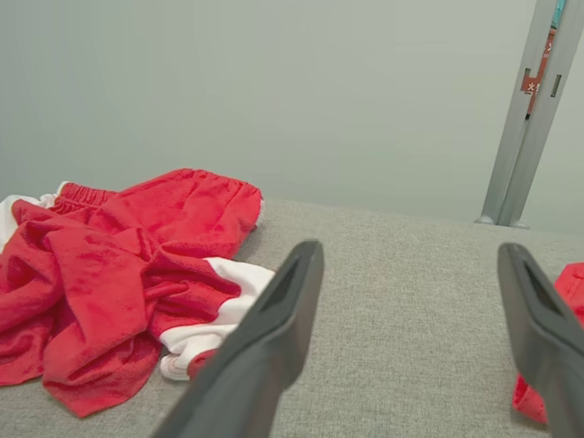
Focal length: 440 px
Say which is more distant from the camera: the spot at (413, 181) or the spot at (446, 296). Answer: spot at (413, 181)
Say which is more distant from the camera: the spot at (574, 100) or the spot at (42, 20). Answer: spot at (42, 20)
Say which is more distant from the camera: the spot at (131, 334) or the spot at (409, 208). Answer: spot at (409, 208)
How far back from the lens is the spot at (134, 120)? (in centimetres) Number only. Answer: 79.3
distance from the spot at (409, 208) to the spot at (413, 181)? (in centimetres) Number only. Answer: 5.1
